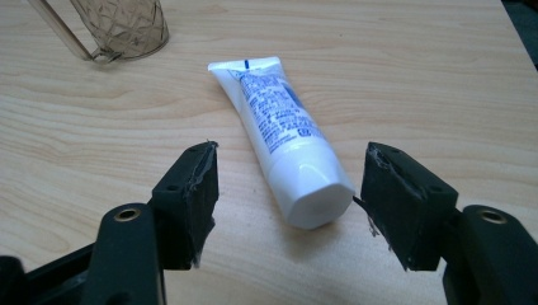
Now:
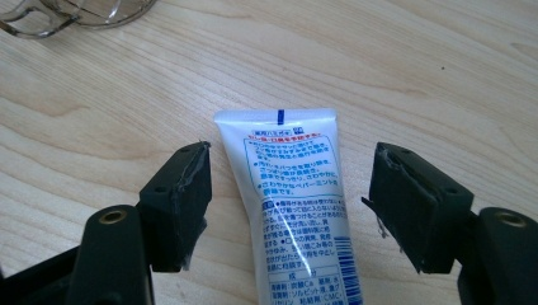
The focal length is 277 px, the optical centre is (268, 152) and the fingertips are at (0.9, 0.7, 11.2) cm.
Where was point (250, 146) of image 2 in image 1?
[236, 83]
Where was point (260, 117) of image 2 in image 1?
[235, 65]
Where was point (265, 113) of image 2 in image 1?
[238, 63]
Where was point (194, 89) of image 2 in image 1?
[195, 71]
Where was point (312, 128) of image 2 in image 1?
[266, 65]
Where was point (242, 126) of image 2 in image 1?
[226, 68]
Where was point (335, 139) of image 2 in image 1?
[283, 72]
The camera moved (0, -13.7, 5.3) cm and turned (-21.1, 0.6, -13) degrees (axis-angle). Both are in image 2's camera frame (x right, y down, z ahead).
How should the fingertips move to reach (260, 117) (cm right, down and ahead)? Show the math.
In image 1: (235, 65)
Lens distortion: small
Without the rotation = (235, 65) rotated by (21.1, -0.6, 13) degrees = (263, -75)
Parallax in y = -75 - 117 = -192 px
Pixels from centre = -75 - 152 = -227 px
Depth = (focal length · move down - pixels from centre · move ahead) / parallax = (277 · (-13.7) - (-227) · 5.3) / (-192) = (-3794.9 - (-1203.1)) / (-192) = -2591.8 / (-192) = 13.5 cm
Right of the camera = (x - centre x) · depth / focal length = (260 - 268) · 13.5 / 277 = -0.4 cm
Down from the camera = (y - centre y) · depth / focal length = (117 - 152) · 13.5 / 277 = -1.7 cm
Offset = (right, down, depth) - fingertips = (-0.4, -1.7, 13.5) - (0.9, 0.7, 11.2) = (-1.3, -2.4, 2.3) cm
Between the fingers? no
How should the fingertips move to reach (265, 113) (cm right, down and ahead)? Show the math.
In image 1: (238, 63)
Lens distortion: small
Without the rotation = (238, 63) rotated by (21.1, -0.6, 13) degrees = (267, -77)
Parallax in y = -77 - 113 = -190 px
Pixels from centre = -77 - 152 = -229 px
Depth = (focal length · move down - pixels from centre · move ahead) / parallax = (277 · (-13.7) - (-229) · 5.3) / (-190) = (-3794.9 - (-1213.7)) / (-190) = -2581.2 / (-190) = 13.6 cm
Right of the camera = (x - centre x) · depth / focal length = (265 - 268) · 13.6 / 277 = -0.1 cm
Down from the camera = (y - centre y) · depth / focal length = (113 - 152) · 13.6 / 277 = -1.9 cm
Offset = (right, down, depth) - fingertips = (-0.1, -1.9, 13.6) - (0.9, 0.7, 11.2) = (-1.0, -2.6, 2.4) cm
Between the fingers? no
